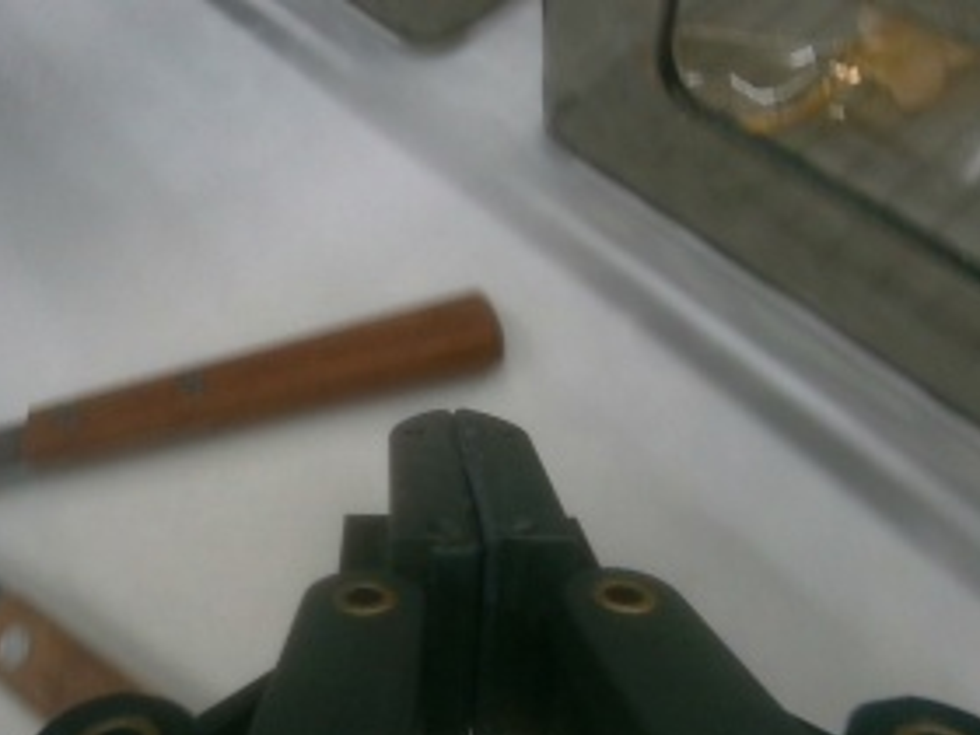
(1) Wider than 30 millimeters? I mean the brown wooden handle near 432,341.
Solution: no
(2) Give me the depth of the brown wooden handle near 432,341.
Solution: 14.7 centimeters
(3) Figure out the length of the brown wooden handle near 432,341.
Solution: 9.5 centimeters
